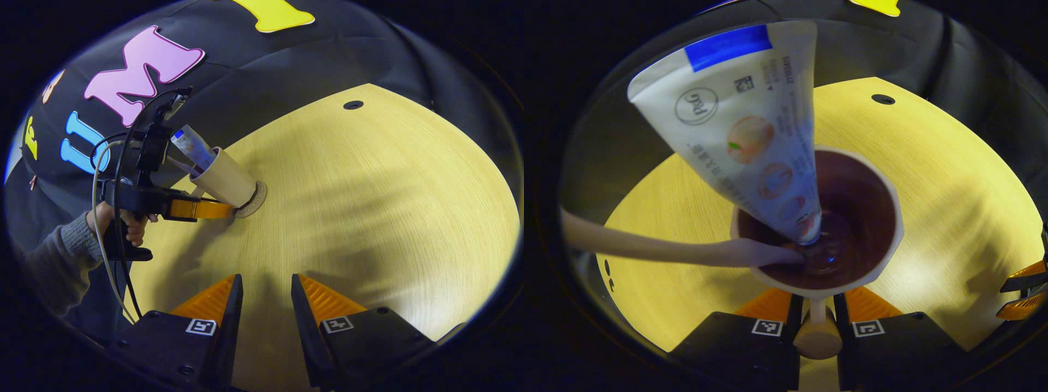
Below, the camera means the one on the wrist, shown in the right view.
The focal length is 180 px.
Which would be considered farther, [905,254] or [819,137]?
[819,137]

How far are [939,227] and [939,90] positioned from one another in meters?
0.724

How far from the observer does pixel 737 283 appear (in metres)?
0.177

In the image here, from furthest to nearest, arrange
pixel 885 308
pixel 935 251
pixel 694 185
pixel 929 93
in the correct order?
pixel 929 93
pixel 694 185
pixel 935 251
pixel 885 308

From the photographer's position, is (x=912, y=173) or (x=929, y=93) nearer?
(x=912, y=173)

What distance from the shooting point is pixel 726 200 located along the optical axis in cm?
23.7

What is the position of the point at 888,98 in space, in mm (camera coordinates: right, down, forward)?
(227, -272, 301)

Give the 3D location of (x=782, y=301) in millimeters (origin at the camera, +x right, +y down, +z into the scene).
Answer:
(-6, 76, 93)

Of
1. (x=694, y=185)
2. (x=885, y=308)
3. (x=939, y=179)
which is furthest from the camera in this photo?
(x=694, y=185)

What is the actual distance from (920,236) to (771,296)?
18.3cm

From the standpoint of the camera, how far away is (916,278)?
0.448 ft

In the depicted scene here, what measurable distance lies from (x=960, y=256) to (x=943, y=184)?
5.10 inches

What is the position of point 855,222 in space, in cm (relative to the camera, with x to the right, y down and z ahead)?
(5.7, 2.5, 13.4)

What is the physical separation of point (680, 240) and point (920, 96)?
3.033 ft

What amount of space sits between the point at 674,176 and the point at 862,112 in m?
0.391

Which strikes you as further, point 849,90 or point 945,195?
point 849,90

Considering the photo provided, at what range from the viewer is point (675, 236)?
0.745 ft

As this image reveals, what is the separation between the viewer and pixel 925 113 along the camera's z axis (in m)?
0.263

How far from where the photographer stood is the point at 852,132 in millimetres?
256

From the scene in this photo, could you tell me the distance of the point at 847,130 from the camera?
261 millimetres

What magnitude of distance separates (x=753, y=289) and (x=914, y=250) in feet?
0.637

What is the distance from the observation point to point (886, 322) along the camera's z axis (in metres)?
0.054

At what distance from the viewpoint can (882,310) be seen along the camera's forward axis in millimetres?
69
